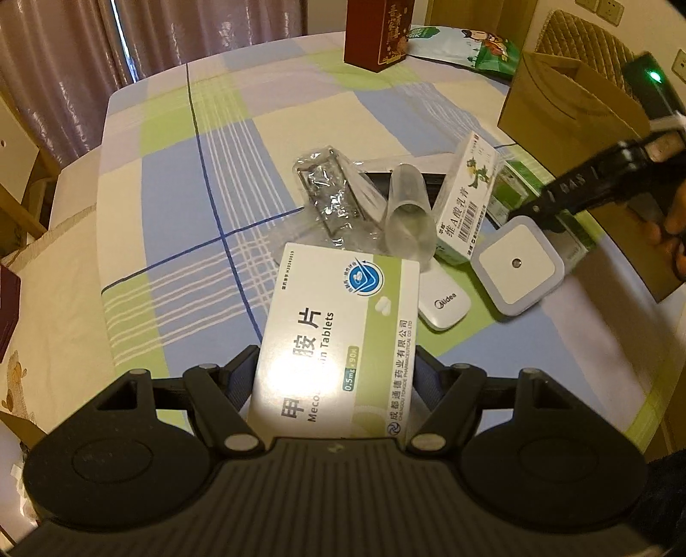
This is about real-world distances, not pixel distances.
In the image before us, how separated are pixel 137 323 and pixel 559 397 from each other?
27.2 centimetres

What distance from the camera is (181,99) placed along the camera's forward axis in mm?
390

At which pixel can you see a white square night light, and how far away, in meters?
(517, 266), 0.217 meters

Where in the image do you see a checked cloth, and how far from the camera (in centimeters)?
(180,180), 30.2 centimeters

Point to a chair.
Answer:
[588,46]

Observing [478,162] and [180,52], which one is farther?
[180,52]

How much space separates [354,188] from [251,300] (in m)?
0.113

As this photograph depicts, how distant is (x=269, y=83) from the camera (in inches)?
16.16

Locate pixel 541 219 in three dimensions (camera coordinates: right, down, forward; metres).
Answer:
(0.159, -0.042, 0.209)

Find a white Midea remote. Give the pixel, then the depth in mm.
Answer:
(443, 302), 227 mm

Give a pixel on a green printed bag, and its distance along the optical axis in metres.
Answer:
[463,46], 0.460 metres

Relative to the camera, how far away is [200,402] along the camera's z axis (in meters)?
0.075

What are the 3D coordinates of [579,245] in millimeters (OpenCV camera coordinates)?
(198, -22, 205)

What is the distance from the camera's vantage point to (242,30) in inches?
42.64

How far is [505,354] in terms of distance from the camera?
21.9cm

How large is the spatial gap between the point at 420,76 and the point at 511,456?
54.8cm

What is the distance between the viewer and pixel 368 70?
1.457ft

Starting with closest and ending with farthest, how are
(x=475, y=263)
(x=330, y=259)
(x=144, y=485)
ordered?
1. (x=144, y=485)
2. (x=330, y=259)
3. (x=475, y=263)

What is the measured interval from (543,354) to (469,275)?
0.311 ft

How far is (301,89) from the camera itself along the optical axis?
400 millimetres

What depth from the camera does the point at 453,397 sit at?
0.261 feet

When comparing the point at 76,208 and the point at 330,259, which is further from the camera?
the point at 76,208

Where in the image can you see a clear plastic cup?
(407, 214)
